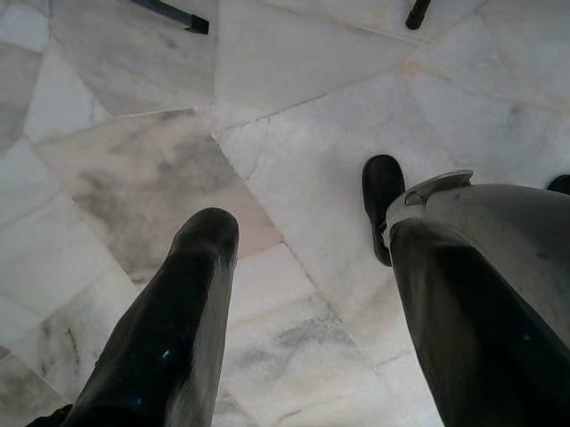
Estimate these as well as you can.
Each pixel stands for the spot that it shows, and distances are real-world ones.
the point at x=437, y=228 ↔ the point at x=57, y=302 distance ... 854 mm
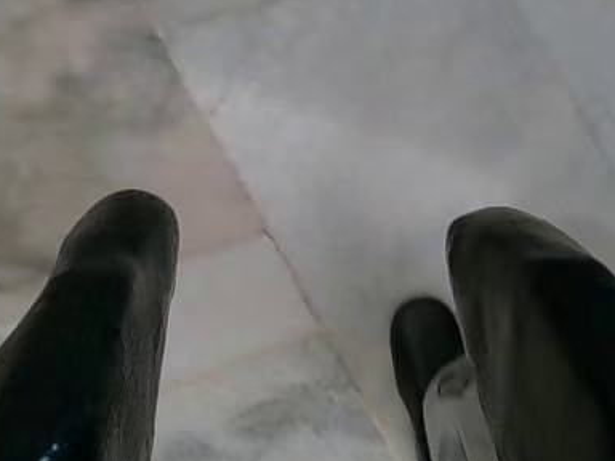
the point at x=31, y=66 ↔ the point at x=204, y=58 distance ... 183 mm
